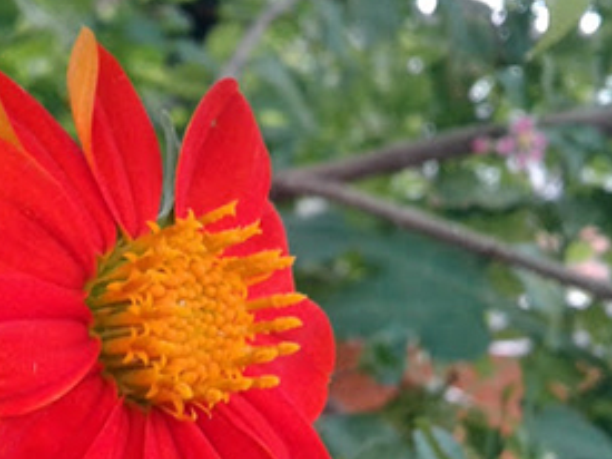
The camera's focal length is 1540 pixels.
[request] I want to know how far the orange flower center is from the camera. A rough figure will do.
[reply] In this image, the depth of the orange flower center is roughly 21 cm.
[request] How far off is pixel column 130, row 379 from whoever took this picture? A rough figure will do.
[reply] The distance between the lens and pixel column 130, row 379 is 20 cm.
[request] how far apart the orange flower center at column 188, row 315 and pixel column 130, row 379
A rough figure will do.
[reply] The 3D distance between the orange flower center at column 188, row 315 and pixel column 130, row 379 comes to 1 cm.
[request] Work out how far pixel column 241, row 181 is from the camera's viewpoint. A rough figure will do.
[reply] Measured from the camera, pixel column 241, row 181 is 22 cm away.
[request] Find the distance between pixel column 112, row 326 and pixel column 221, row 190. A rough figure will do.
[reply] The distance from pixel column 112, row 326 to pixel column 221, row 190 is 3 cm.
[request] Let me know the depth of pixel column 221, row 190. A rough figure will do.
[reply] The camera sees pixel column 221, row 190 at a depth of 22 cm.
